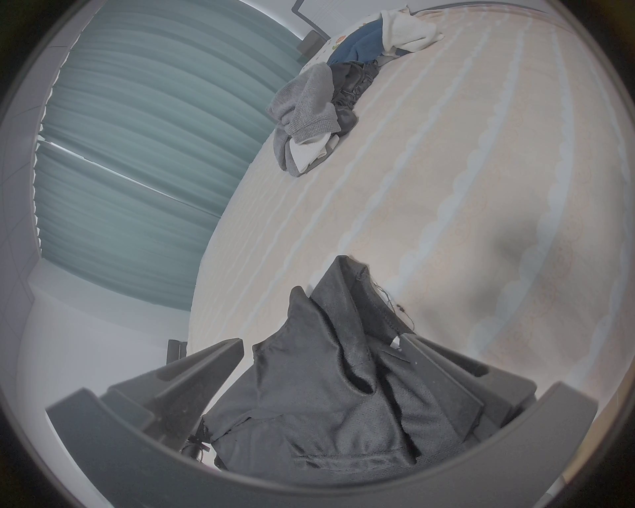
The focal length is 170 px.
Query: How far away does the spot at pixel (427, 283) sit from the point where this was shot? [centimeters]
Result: approx. 11.6 cm
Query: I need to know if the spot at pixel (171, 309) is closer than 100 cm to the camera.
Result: no
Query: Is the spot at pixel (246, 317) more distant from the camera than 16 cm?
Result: yes
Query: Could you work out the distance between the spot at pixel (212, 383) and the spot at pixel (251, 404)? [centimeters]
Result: approx. 20.7 cm
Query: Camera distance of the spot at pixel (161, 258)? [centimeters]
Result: approx. 148.9 cm
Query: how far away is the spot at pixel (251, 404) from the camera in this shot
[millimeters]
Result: approx. 186 mm
